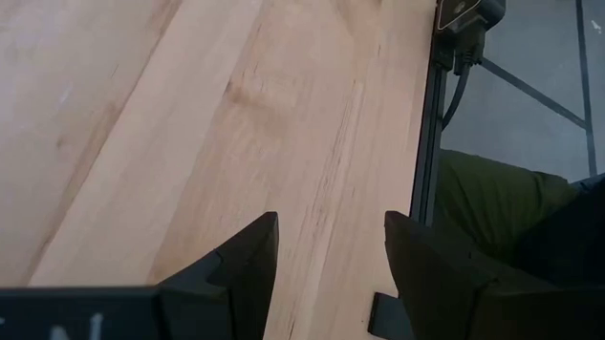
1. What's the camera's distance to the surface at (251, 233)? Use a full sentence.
The camera sees the surface at (251, 233) at a depth of 0.086 m.
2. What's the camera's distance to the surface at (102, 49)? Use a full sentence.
The camera sees the surface at (102, 49) at a depth of 0.177 m.
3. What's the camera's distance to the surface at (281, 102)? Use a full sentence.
The camera sees the surface at (281, 102) at a depth of 0.212 m.
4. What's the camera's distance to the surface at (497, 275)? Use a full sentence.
The camera sees the surface at (497, 275) at a depth of 0.062 m.
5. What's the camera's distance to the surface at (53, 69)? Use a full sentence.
The camera sees the surface at (53, 69) at a depth of 0.165 m.
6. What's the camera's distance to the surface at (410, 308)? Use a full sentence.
The camera sees the surface at (410, 308) at a depth of 0.087 m.
